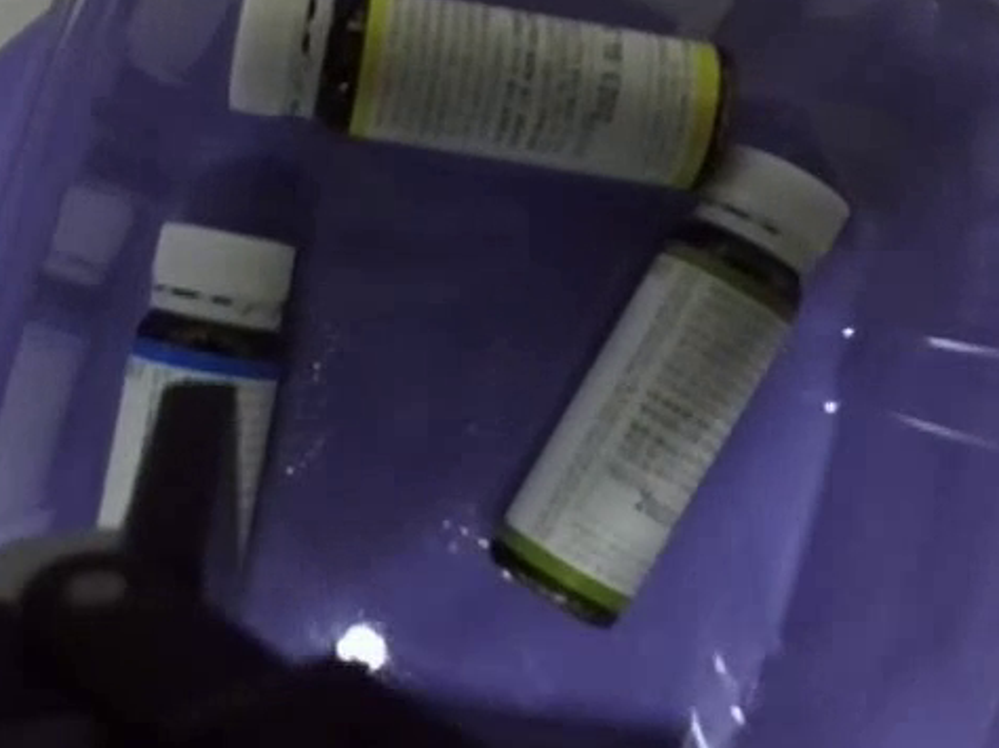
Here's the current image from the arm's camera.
**For a 5 centimeters opening, is the small bottle at (702,327) narrow enough? Return a boolean.**
true

**Measure longest side of the small bottle at (702,327). Give it in cm.**
That's around 7.9 centimeters.

